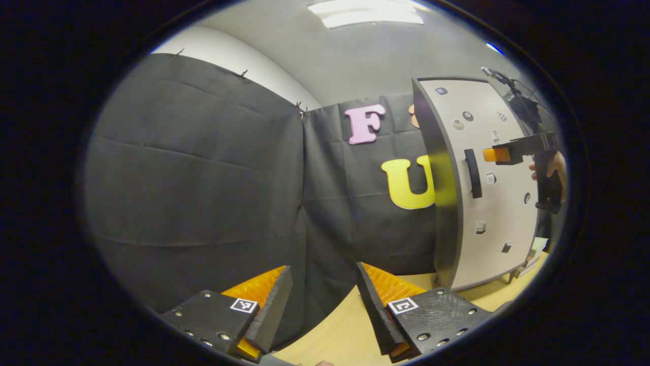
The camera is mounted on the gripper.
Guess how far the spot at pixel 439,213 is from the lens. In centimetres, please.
The camera is 53.4cm from the spot at pixel 439,213.
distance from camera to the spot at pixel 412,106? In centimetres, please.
It's roughly 83.2cm from the lens.
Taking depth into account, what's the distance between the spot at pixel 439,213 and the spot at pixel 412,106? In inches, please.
I get 31.0in.
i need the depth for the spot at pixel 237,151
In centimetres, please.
That's 68.9cm.
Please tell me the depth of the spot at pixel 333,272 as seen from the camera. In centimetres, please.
Roughly 84.3cm.
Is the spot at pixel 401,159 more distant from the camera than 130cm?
No
